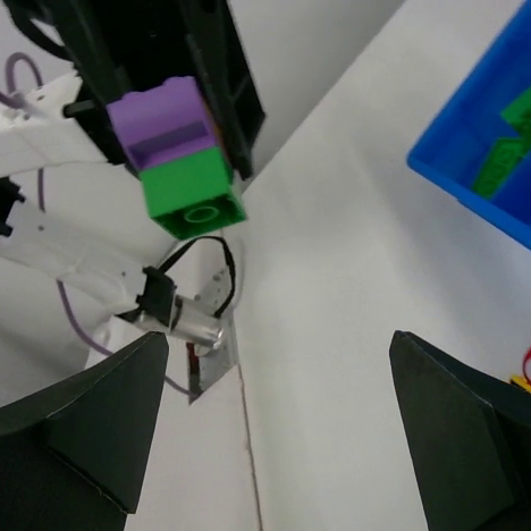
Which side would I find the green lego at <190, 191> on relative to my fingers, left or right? left
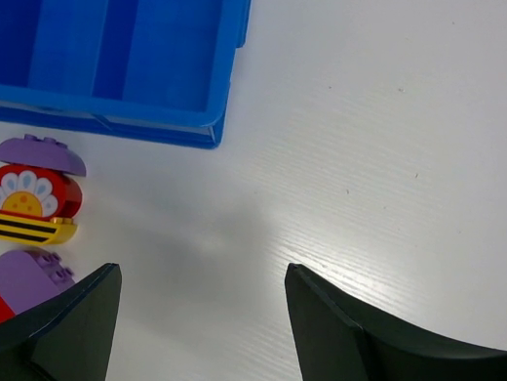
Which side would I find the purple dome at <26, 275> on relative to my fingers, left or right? left
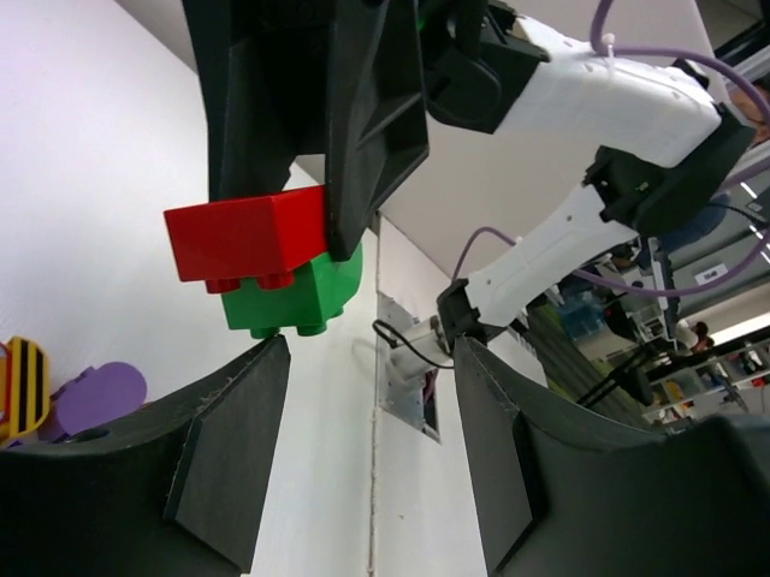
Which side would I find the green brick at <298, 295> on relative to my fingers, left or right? left
